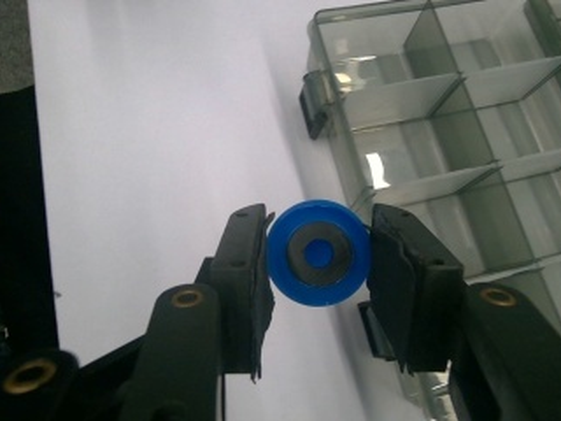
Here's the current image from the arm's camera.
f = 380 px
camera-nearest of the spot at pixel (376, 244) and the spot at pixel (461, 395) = spot at pixel (461, 395)
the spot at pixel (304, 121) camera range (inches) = 9
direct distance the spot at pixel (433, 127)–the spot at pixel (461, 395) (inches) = 7
